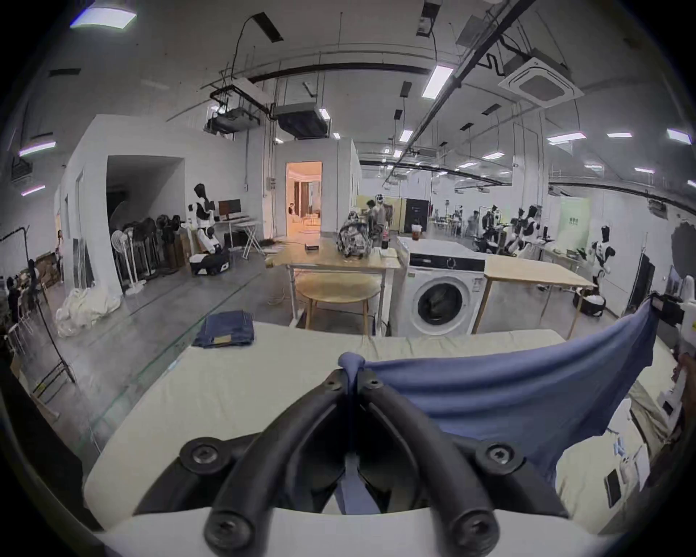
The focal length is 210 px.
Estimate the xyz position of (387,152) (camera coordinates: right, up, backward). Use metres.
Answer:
(1.537, 4.994, -7.059)

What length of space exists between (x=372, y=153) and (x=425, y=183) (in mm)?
2398

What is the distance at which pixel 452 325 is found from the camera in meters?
1.438

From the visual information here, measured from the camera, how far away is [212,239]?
9.867 feet

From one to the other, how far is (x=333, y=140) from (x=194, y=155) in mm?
3815

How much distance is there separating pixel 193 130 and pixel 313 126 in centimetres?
296.9

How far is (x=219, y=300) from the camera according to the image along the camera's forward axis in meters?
2.300

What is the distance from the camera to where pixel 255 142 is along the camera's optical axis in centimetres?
460.5

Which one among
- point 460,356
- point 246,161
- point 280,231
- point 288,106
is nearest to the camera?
point 460,356

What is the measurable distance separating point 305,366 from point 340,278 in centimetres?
126.6

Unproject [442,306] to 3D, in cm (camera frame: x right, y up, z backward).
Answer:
(70.0, -20.2, -142.8)

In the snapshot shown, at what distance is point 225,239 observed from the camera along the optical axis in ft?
15.176

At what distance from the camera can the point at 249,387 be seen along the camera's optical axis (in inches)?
22.54

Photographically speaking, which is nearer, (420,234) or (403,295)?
(403,295)

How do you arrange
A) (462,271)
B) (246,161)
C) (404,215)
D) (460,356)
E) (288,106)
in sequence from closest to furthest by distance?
1. (460,356)
2. (462,271)
3. (288,106)
4. (246,161)
5. (404,215)

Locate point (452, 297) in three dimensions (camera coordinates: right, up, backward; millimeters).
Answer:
(765, -132, -1383)

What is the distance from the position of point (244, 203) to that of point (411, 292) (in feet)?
18.328

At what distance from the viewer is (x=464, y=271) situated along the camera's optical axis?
126.5cm

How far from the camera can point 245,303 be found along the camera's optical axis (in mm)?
2259

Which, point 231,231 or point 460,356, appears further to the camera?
point 231,231

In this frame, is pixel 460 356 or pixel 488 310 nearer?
pixel 460 356

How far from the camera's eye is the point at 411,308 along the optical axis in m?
1.418

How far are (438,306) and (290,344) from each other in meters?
1.103
